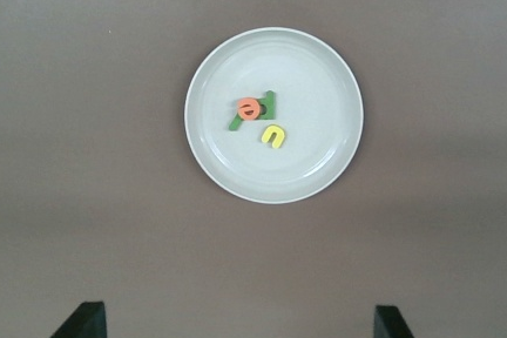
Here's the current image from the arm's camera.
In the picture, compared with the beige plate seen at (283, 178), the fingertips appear lower.
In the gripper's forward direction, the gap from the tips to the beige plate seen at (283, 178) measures 15 in.
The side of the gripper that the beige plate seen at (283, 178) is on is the right.
